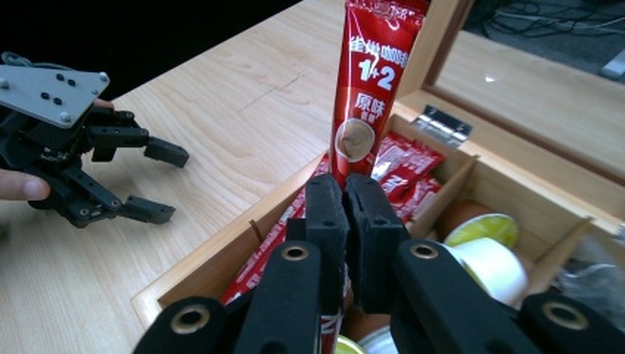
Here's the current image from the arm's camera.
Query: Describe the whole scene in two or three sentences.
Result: A black gripper in the foreground holds a slim red sachet with white lettering above an open wooden box on a light wood-grain surface. The box is divided into compartments holding more red sachets and some small round containers. On the left, a hand is partly visible by another black mechanical gripper with a pale plate on top.
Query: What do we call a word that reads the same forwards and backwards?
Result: A palindrome
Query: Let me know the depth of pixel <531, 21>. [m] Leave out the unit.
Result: 1.589
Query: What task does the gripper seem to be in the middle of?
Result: Moving a sachet into or out of a box
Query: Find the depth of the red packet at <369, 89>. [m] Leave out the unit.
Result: 0.095
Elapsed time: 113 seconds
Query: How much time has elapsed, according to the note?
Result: 113 seconds
